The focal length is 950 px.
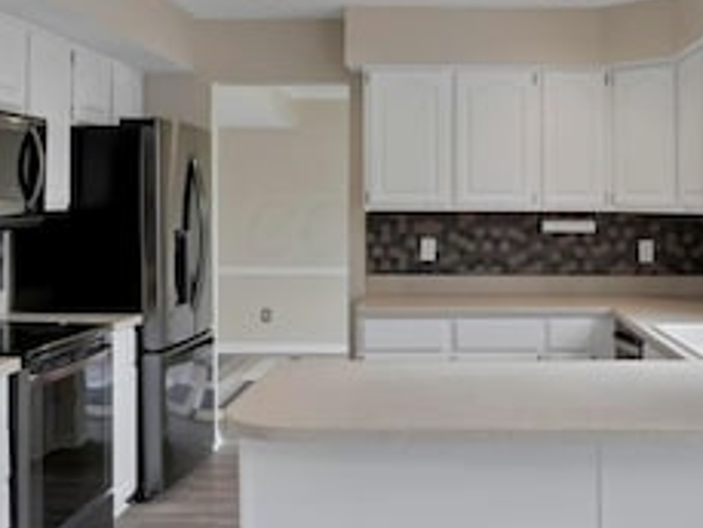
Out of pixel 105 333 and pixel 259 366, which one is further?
pixel 259 366

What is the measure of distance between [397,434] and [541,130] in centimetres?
282

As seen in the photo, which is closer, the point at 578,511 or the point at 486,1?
the point at 578,511

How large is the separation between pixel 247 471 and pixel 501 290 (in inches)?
110

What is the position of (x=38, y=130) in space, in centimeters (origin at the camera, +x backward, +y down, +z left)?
(-381, -53, 121)

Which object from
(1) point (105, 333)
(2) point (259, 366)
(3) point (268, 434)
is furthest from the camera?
(2) point (259, 366)

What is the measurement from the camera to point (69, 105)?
410cm

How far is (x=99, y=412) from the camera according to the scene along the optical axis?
3829 millimetres

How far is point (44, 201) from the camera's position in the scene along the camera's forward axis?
154 inches

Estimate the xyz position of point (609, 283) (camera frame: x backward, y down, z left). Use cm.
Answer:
(-488, 10, -137)

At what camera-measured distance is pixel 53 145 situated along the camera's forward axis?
397 cm

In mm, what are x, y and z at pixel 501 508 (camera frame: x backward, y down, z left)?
(-2306, 591, -373)

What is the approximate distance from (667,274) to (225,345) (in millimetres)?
4812

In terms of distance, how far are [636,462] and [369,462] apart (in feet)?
2.13

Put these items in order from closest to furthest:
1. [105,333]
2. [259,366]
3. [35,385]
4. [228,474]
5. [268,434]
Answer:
1. [268,434]
2. [35,385]
3. [105,333]
4. [228,474]
5. [259,366]

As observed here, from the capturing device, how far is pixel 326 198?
8.59 m

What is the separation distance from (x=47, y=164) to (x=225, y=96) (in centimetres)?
419

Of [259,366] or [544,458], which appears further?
[259,366]

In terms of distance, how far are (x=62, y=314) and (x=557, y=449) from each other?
8.72 feet

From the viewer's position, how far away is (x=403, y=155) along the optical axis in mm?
4668

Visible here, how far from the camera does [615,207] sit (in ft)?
15.0

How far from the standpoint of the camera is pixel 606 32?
4506mm

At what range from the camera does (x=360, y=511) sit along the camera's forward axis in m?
2.34
